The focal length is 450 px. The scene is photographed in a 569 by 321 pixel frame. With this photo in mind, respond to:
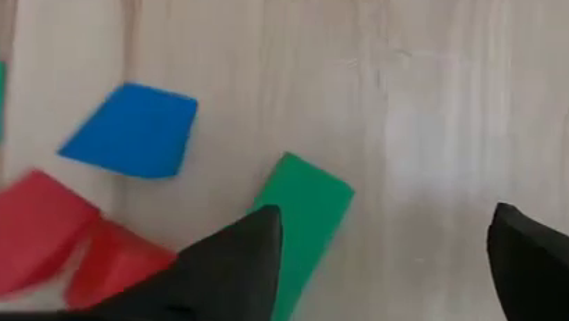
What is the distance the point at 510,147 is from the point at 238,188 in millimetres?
101

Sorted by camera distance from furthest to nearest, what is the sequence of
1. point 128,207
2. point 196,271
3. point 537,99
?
1. point 128,207
2. point 537,99
3. point 196,271

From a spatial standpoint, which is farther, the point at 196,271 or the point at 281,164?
the point at 281,164

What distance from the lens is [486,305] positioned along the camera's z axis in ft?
0.510

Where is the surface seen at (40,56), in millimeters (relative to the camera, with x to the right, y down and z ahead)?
(-91, -40, 182)

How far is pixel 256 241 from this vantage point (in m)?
0.084

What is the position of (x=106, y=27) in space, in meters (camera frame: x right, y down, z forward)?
(-0.067, -0.051, 0.179)

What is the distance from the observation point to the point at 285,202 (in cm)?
15.8

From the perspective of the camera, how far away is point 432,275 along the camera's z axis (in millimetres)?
159

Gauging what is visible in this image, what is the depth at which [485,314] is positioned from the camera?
15.5 centimetres

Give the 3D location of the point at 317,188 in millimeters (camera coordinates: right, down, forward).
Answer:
(12, 10, 159)

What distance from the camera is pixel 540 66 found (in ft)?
0.509

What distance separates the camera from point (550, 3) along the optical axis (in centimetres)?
15.5

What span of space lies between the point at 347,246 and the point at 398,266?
20 millimetres

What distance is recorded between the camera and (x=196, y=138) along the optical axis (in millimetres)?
172

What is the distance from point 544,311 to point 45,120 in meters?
0.176

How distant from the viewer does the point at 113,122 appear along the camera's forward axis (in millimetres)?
176

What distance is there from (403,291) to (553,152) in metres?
0.075

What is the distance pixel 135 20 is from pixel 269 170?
0.252ft

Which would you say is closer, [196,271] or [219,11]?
[196,271]

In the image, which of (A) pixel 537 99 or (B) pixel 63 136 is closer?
(A) pixel 537 99

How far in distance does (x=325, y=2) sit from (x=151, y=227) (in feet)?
0.345

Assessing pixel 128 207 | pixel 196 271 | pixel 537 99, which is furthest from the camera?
pixel 128 207
